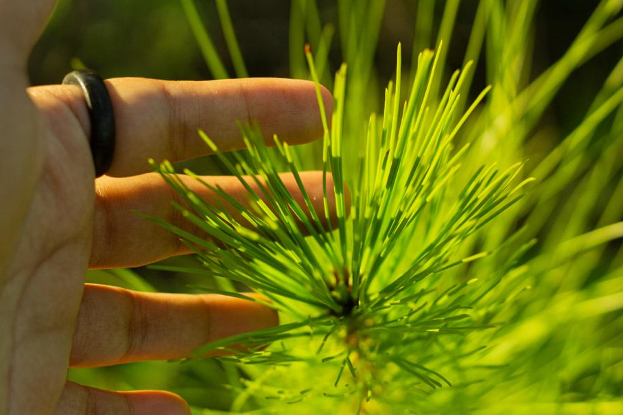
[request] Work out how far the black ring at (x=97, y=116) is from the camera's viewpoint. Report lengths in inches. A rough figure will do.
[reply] 9
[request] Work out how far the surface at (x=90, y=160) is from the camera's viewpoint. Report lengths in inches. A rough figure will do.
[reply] 9
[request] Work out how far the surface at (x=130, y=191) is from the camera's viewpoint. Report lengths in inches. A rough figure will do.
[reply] 9
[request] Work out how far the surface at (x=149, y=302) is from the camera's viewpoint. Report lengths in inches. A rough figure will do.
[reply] 10
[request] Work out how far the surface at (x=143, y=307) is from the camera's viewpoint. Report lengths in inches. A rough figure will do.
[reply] 10
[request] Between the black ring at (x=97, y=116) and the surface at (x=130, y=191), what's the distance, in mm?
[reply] 25
